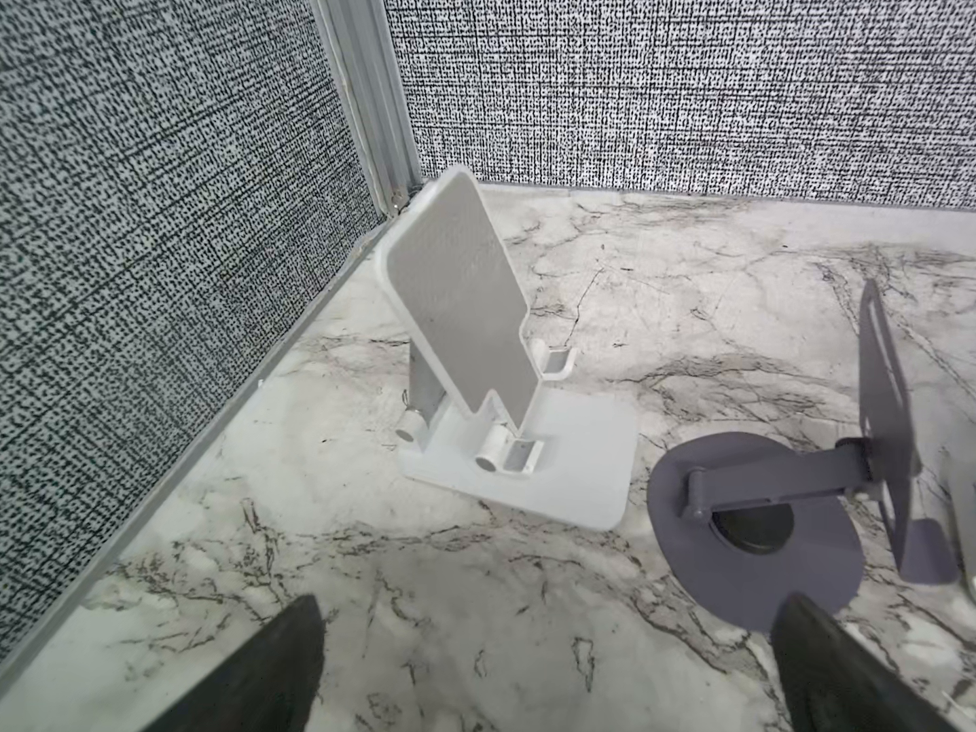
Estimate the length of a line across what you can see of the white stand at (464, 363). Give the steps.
Physical span ~ 13.1 cm
Opposite edges: (380, 241), (575, 524)
Apparent span = sqrt((575 - 380)**2 + (524 - 241)**2) = 344 px
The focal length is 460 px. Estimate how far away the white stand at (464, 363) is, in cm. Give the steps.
Depth = focal length * physical span / apparent span = 460 * 13.1 / 344 = 17.5 cm
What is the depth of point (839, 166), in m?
0.395
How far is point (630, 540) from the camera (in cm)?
19.5
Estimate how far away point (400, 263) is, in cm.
13.8
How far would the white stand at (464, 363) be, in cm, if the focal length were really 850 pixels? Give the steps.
Depth = focal length * physical span / apparent span = 850 * 13.1 / 344 = 32.4 cm
